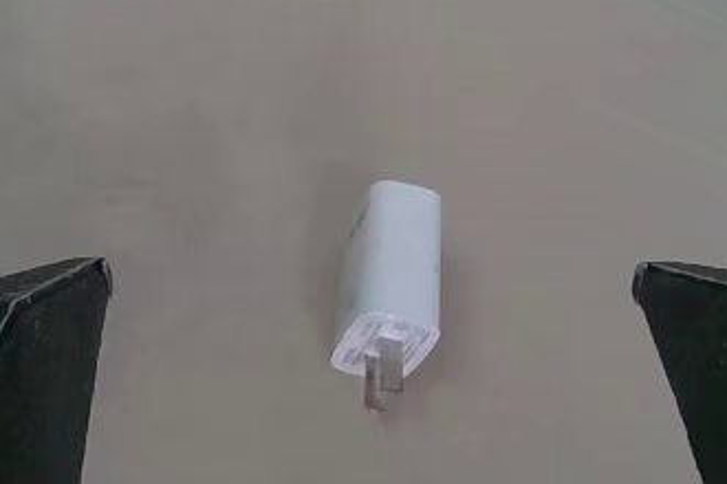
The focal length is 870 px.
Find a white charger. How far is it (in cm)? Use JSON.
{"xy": [388, 300], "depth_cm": 23.8}
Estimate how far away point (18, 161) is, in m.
0.274
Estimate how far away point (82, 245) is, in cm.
26.5
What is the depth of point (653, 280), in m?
0.101
